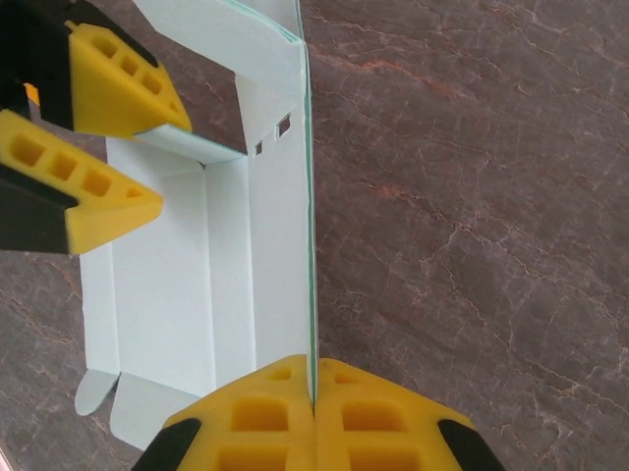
real distance the spot at (465,415) to the spot at (91,23) (cm) ... 32.5
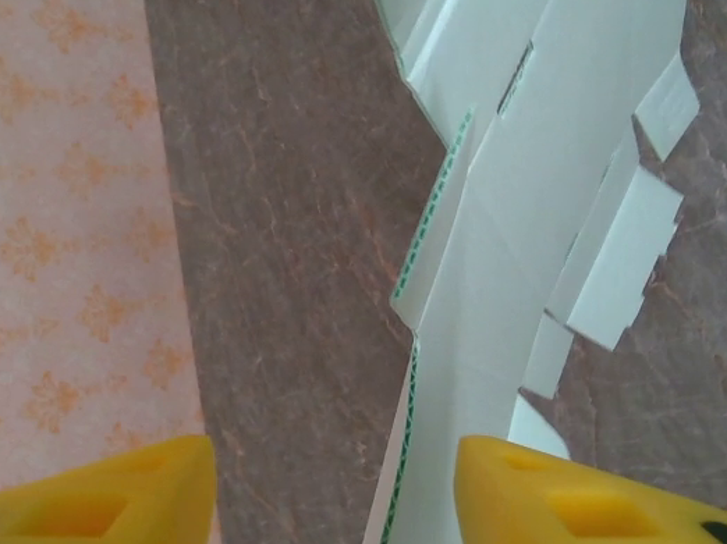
real distance the spot at (173,102) to the spot at (195,96) (cm) ... 3.5
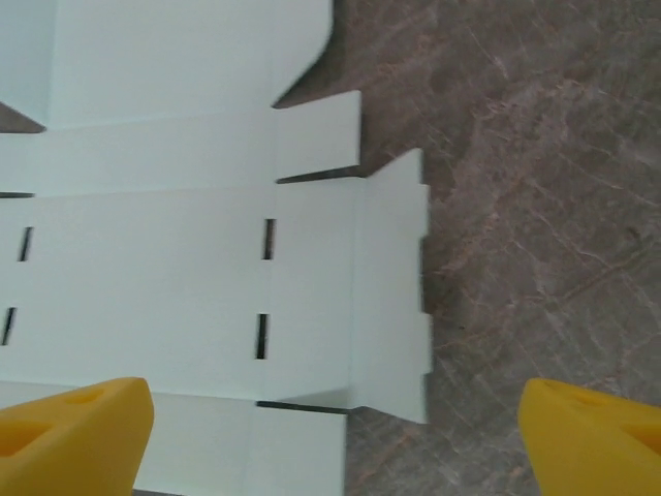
real distance the spot at (512,185) to the spot at (353,291) (cm) ... 8.4
